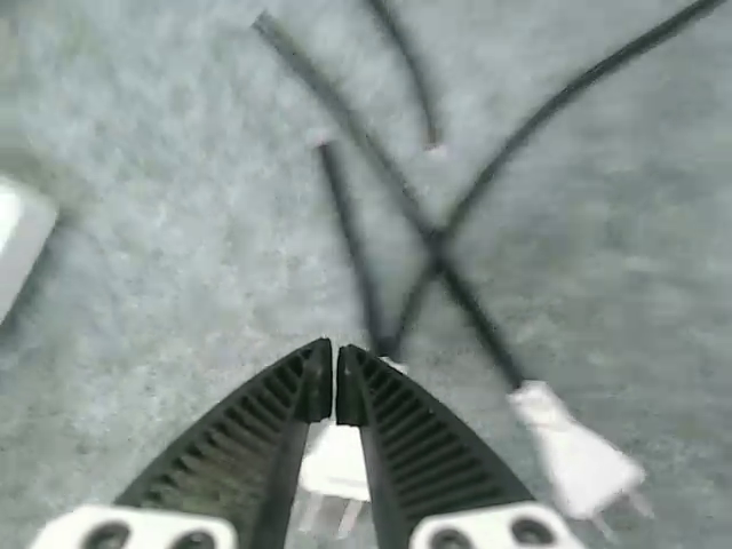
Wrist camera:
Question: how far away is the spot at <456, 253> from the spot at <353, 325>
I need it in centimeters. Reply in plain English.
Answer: That's roughly 4.0 centimetres.

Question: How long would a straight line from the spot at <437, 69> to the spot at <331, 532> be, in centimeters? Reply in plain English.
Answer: About 15.1 centimetres.

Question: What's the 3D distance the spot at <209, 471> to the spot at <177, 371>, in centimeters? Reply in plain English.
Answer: I get 8.7 centimetres.

